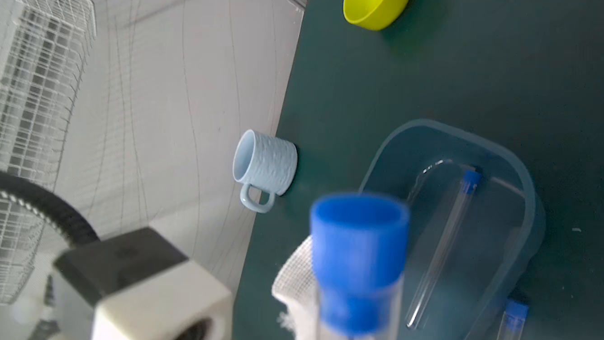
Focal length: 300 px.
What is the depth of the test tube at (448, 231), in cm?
28.4
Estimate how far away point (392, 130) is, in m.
0.406
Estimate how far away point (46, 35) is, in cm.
44.2
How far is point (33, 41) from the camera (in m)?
0.436
